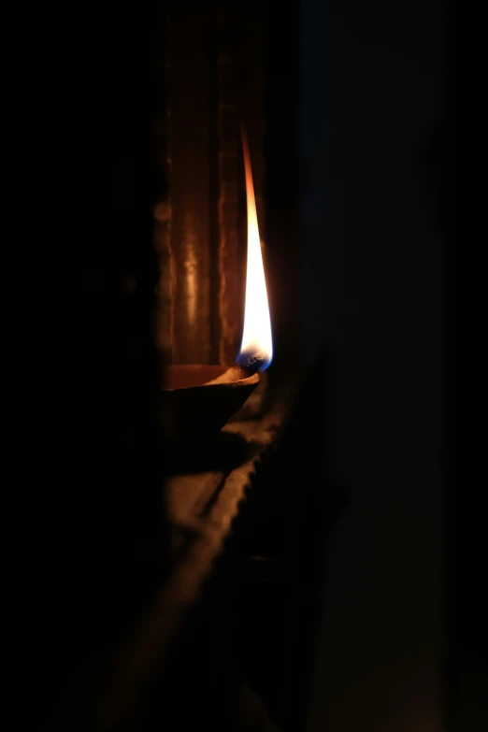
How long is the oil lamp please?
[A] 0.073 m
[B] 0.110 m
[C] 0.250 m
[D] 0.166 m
B
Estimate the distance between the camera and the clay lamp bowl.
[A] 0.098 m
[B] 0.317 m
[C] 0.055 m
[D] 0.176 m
B
